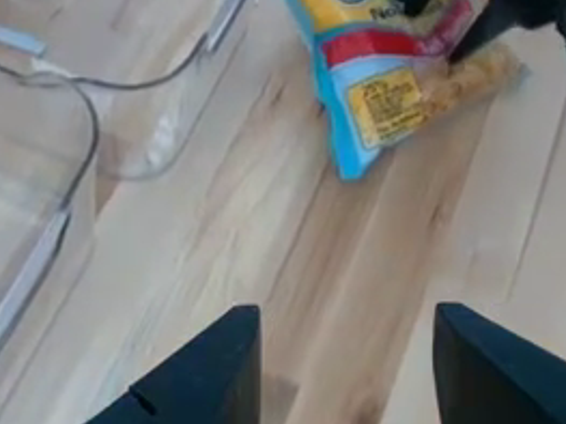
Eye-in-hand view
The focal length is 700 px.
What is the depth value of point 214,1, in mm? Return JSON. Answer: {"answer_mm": 438}
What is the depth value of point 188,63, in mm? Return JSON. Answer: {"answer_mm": 415}
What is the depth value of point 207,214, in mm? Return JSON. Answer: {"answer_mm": 377}
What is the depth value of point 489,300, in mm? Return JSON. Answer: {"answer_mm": 382}
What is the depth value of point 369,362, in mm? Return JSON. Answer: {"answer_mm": 357}
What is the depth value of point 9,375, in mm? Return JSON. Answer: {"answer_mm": 326}
